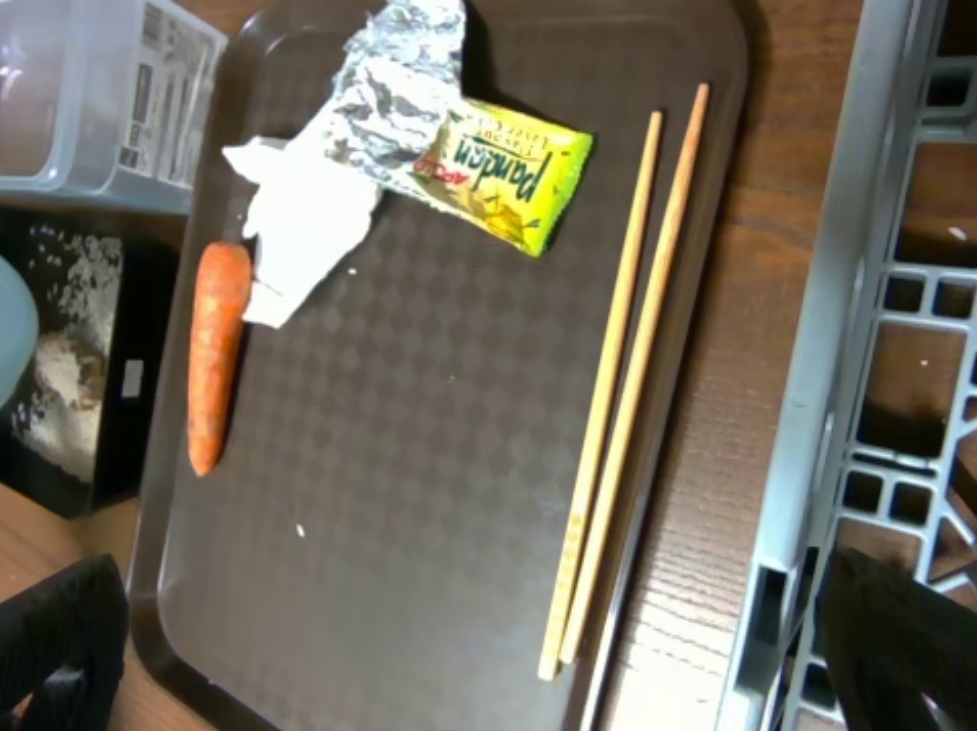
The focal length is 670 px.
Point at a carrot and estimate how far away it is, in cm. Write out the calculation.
Position in the image: (224, 285)
Endpoints: (196, 473), (229, 244)
Span in pixels = √((229 - 196)² + (473 - 244)²) = 231 px
Real span ≈ 13.5 cm
Depth = focal length · real span / span in pixels = 670 · 13.5 / 231 = 39.2 cm
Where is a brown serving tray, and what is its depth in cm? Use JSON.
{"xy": [343, 572], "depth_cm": 34.3}
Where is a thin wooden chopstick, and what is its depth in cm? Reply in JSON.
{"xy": [611, 480], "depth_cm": 26.9}
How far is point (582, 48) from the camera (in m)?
0.289
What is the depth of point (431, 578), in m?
0.316
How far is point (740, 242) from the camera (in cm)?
25.5
